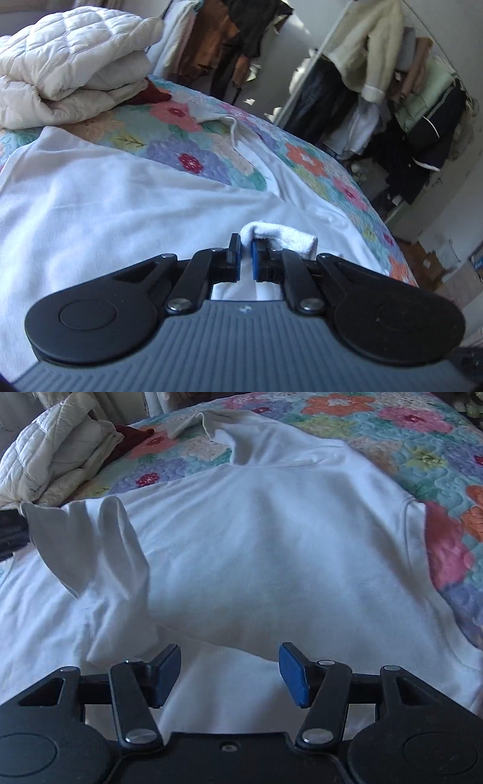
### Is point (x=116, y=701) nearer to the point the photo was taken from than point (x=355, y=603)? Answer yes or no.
Yes.

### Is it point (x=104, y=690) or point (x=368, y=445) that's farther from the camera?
Point (x=368, y=445).

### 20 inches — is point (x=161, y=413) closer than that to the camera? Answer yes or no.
No.

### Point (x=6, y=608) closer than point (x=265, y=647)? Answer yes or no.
No.

